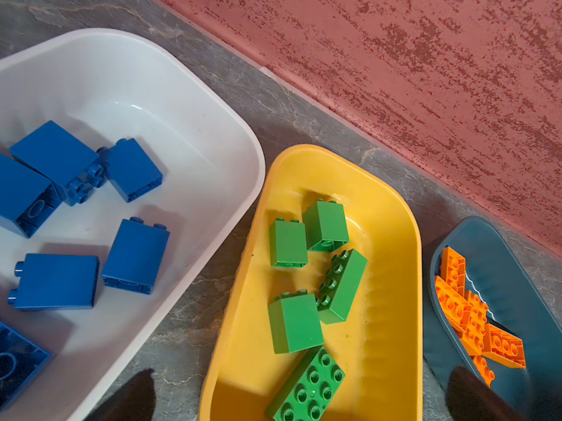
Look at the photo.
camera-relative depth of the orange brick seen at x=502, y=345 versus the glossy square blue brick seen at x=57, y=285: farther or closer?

Farther

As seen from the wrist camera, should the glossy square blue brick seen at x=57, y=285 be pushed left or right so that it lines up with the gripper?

Right

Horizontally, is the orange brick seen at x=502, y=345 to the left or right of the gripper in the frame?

Right

